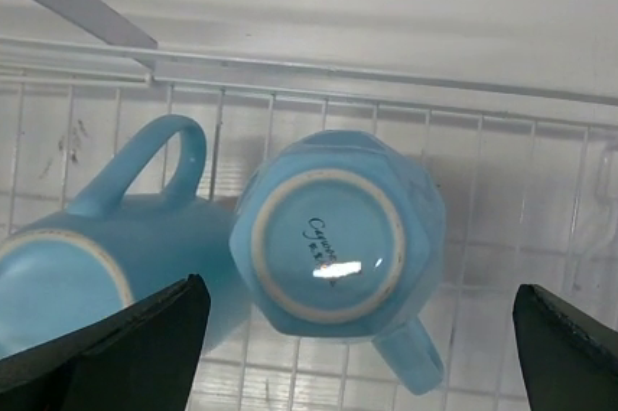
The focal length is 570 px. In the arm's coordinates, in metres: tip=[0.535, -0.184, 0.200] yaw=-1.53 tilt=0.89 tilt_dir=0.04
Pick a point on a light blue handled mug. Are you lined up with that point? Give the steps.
Light blue handled mug: pixel (337, 238)
Where the gripper would land, going straight down: (363, 286)
Offset right in the image: about -0.007 m
Offset up in the image: about 0.014 m
Image right, in the arm's axes = (cos(yaw), sin(yaw)) = (cos(-1.53), sin(-1.53)) = (0.041, -0.999)
Image up, in the arm's axes = (-sin(yaw), cos(yaw)) = (0.999, 0.041)
Move = offset right * image right + offset up * image up = -0.007 * (0.041, -0.999) + 0.014 * (0.999, 0.041) = (0.014, 0.008) m
Goal = tip + move = (0.535, -0.184) + (0.014, 0.008) = (0.549, -0.176) m
Distance to move = sqrt(0.014^2 + 0.008^2) = 0.016 m
Lined up (within 0.02 m)? 0.016 < 0.02, so yes
